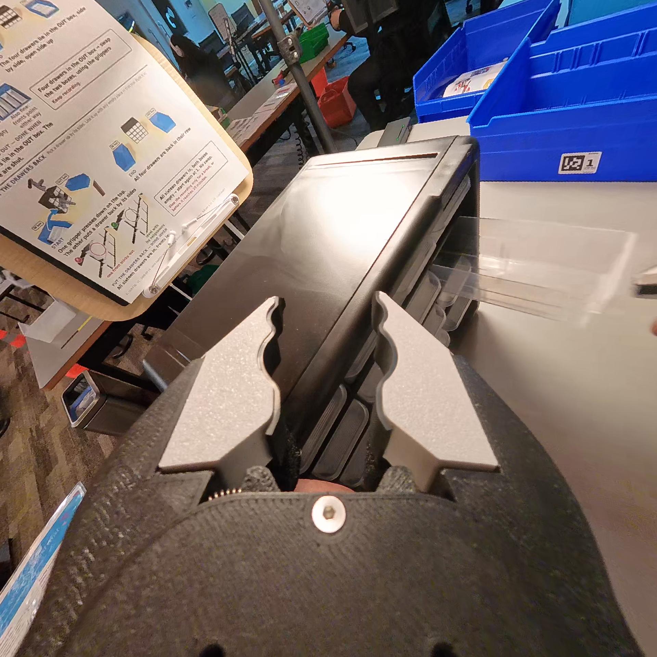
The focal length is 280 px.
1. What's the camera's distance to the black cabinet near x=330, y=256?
0.186 m
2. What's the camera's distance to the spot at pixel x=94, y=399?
1.554 m
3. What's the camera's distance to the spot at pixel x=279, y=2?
4.162 m
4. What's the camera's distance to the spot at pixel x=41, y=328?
1.452 m
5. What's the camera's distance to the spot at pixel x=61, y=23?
0.325 m
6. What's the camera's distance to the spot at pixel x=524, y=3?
0.635 m
